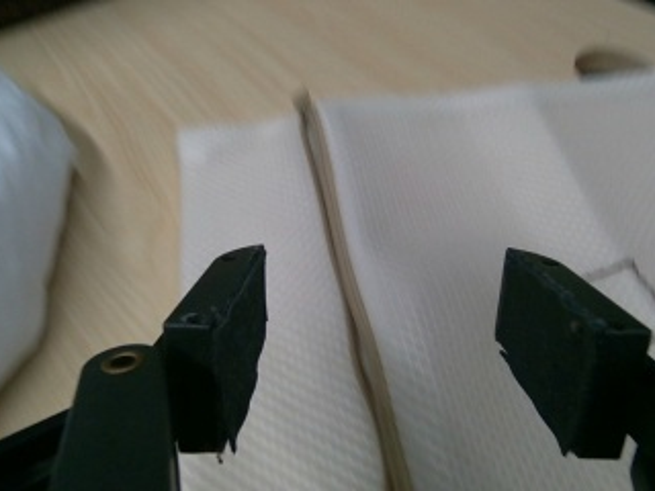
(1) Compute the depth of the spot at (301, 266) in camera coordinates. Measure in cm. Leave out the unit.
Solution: 17.9
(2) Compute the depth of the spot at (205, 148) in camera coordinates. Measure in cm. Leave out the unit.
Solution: 22.1
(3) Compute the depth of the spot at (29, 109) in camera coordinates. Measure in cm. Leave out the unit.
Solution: 20.1
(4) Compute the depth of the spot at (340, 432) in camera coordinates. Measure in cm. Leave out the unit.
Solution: 14.7
